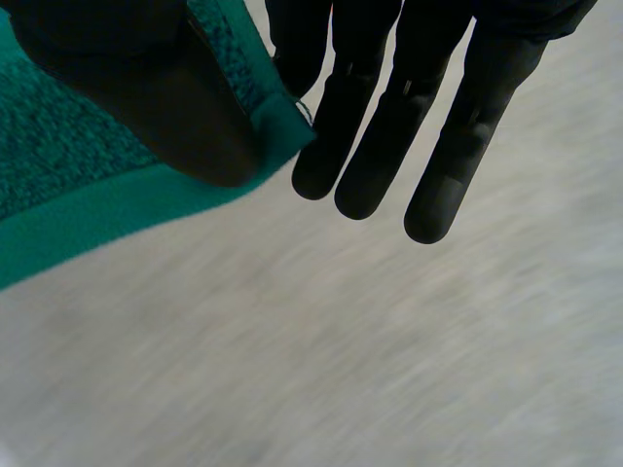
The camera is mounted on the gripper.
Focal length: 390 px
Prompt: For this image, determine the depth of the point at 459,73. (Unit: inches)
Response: roughly 24.8 in

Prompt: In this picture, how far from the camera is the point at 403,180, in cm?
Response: roughly 61.1 cm

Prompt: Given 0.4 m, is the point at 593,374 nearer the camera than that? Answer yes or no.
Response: no

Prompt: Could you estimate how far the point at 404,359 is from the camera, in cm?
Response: roughly 63.1 cm

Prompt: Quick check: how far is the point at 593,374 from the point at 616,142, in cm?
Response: roughly 45.2 cm

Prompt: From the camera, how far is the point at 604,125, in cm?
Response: roughly 72.0 cm

